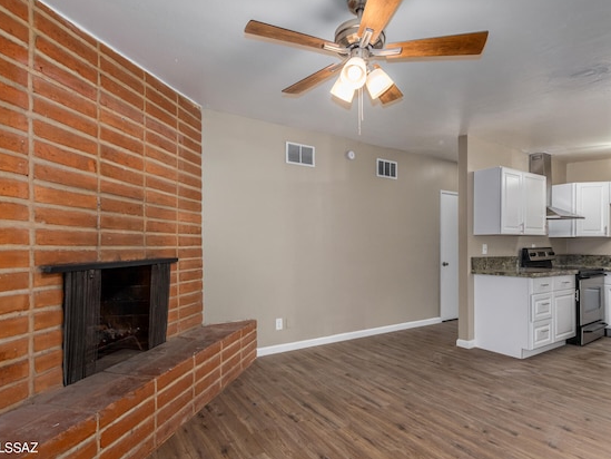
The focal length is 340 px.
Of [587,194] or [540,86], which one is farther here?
[587,194]

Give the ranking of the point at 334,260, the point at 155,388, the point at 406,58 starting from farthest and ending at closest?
the point at 334,260, the point at 155,388, the point at 406,58

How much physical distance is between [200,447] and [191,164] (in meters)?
2.27

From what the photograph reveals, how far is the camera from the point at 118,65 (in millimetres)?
2268

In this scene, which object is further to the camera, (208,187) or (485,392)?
(208,187)

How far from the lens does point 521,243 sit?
465 centimetres

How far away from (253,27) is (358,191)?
3.11 m

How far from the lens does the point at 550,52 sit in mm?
2272

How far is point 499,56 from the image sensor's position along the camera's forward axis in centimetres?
231

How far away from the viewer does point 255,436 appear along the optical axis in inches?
85.3

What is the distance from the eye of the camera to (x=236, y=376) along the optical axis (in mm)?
3057

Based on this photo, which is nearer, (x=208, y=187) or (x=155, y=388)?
(x=155, y=388)

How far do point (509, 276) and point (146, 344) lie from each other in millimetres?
3638

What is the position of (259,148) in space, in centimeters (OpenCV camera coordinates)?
(-49, -87, 366)

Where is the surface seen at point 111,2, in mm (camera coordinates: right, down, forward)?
(-1022, -1194, 1782)

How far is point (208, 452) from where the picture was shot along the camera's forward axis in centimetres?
199

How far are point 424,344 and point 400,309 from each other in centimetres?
74

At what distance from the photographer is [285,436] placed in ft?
7.14

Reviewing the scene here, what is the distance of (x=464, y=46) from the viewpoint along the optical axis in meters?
1.55

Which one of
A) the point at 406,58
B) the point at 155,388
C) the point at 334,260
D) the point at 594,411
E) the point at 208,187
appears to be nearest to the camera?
the point at 406,58

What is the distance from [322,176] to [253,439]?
2822 mm

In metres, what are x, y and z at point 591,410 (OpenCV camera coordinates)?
(2.09, 1.32, 2.53)

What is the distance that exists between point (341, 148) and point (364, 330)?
7.64 ft
